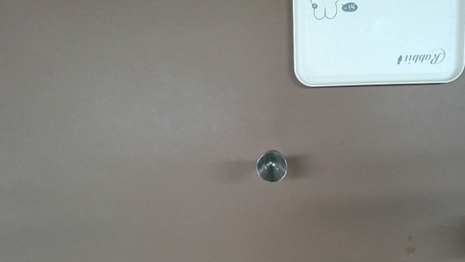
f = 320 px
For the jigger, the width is 5.8 cm.
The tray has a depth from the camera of 58.2 cm.
